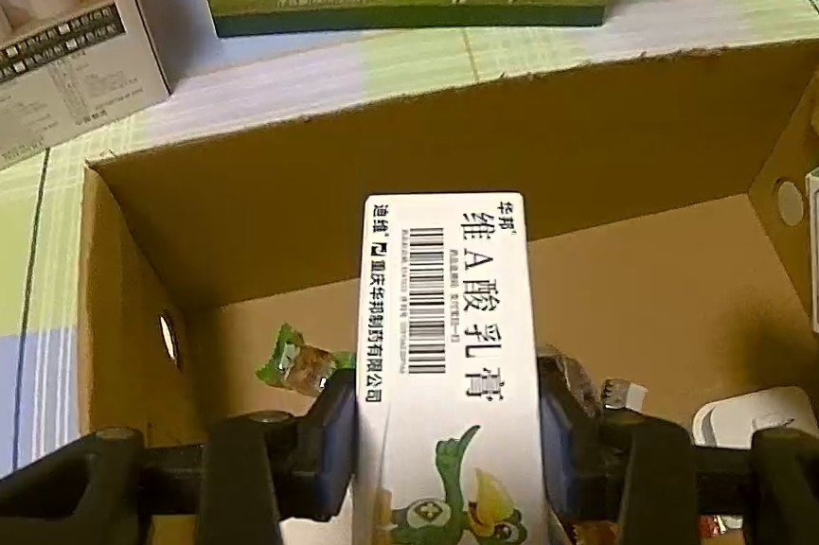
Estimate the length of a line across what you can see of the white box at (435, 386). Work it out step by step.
Real size ≈ 3.8 cm
Opposite edges: (356, 388), (537, 384)
Size in the image = √((537 - 356)² + (388 - 384)²) = 181 px
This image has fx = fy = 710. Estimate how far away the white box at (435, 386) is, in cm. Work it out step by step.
Distance = focal length · real size / size in the image = 710 · 3.8 / 181 = 14.9 cm
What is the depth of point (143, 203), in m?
0.273
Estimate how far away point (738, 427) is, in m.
0.299
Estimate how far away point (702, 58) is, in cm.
28.9
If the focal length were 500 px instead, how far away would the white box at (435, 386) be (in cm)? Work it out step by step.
Distance = focal length · real size / size in the image = 500 · 3.8 / 181 = 10.5 cm
